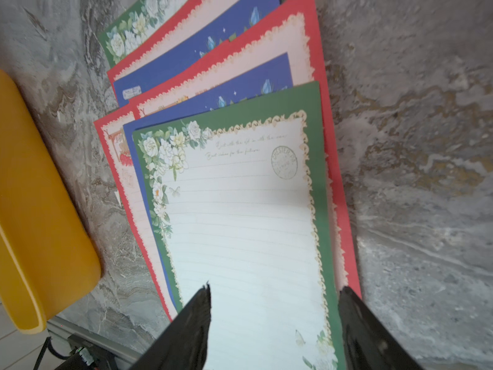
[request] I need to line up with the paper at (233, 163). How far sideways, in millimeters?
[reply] Roughly 32 millimeters to the left.
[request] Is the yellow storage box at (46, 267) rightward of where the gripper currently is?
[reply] No
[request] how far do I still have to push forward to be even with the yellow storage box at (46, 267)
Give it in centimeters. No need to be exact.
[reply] Close to 11 centimeters.
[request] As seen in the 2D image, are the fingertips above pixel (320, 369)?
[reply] Yes.
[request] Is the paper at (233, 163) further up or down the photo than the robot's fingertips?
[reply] In the photo, the paper at (233, 163) appears further up.
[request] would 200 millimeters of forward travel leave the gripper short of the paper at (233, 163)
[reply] No
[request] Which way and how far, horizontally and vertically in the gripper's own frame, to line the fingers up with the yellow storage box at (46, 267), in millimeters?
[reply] Move 268 millimeters to the left and 102 millimeters down.
